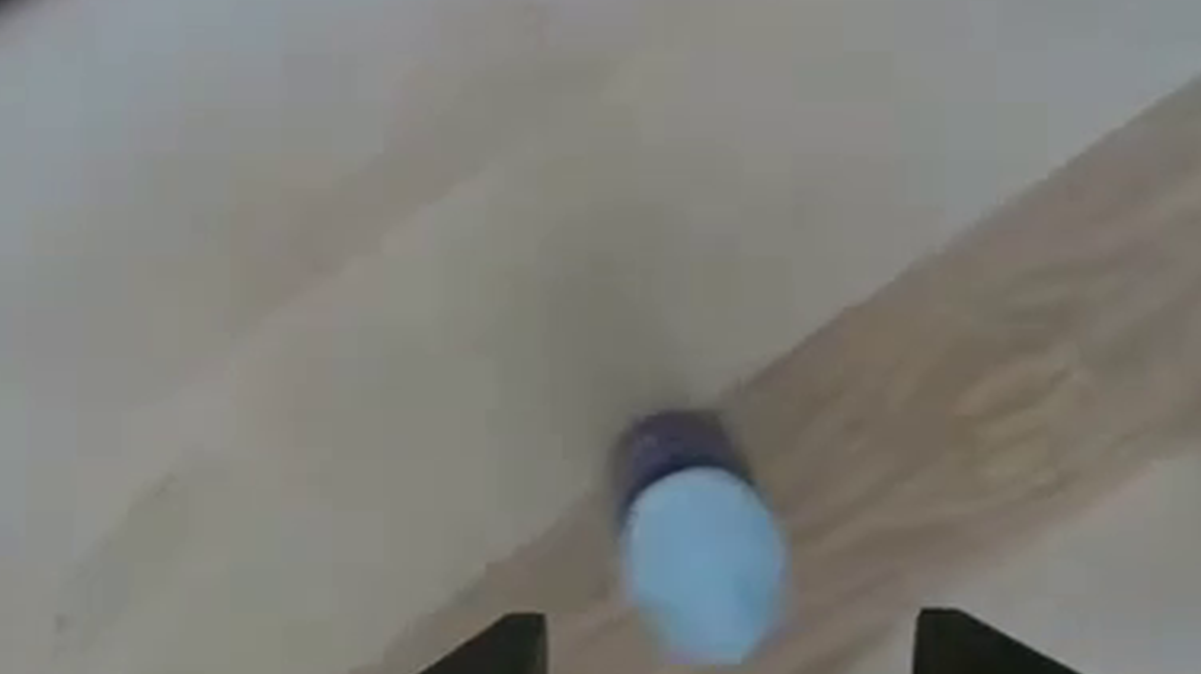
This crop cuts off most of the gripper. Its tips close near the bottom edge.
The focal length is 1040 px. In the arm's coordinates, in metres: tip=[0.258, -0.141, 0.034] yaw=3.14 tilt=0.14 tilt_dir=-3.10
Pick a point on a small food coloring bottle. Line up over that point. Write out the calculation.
Small food coloring bottle: pixel (697, 538)
Where the gripper would land: (738, 658)
Error right in the image ≈ -0.003 m
Error up in the image ≈ 0.011 m
Image right, in the arm's axes = (cos(yaw), sin(yaw)) = (cos(3.14), sin(3.14)) = (-1.000, 0.002)
Image up, in the arm's axes = (-sin(yaw), cos(yaw)) = (-0.002, -1.000)
Move = error right × image right + error up × image up = -0.003 × (-1.000, 0.002) + 0.011 × (-0.002, -1.000) = (0.003, -0.011) m
Target = tip + move = (0.258, -0.141) + (0.003, -0.011) = (0.261, -0.152) m
Length of the move = √(0.003² + (-0.011)²) = 0.011 m
Lined up before moving (within 0.02 m)? 0.011 < 0.02, so yes
